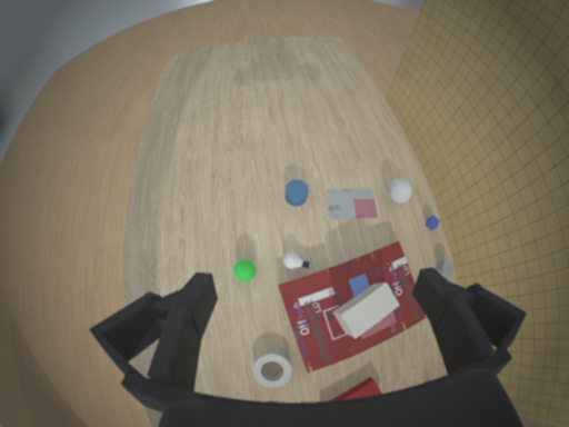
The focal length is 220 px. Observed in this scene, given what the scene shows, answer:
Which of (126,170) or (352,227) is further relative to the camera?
(126,170)

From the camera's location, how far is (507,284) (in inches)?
14.56

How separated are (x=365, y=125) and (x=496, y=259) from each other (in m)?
0.546

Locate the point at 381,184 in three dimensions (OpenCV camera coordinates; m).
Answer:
(0.178, -0.054, 0.376)

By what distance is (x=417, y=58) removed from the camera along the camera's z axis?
1.905 ft

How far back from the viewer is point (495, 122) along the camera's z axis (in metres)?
0.362

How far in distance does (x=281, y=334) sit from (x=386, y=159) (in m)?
0.364

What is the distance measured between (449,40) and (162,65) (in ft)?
7.329

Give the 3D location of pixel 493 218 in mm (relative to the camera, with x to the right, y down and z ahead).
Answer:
(595, 14, 428)

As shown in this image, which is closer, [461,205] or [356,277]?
[356,277]

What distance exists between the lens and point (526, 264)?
30.9 cm

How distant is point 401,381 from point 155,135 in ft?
2.236

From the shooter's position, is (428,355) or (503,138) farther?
(503,138)

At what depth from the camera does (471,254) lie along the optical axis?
526 mm

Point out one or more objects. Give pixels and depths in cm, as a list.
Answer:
- bulb [295,261]: 30.3 cm
- ball [245,270]: 28.9 cm
- book [339,289]: 28.7 cm
- block [366,309]: 23.6 cm
- cylinder [296,192]: 33.8 cm
- card [351,204]: 36.0 cm

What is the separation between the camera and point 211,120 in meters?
0.427

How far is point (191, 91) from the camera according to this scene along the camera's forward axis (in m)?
0.467

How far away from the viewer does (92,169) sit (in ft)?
3.745
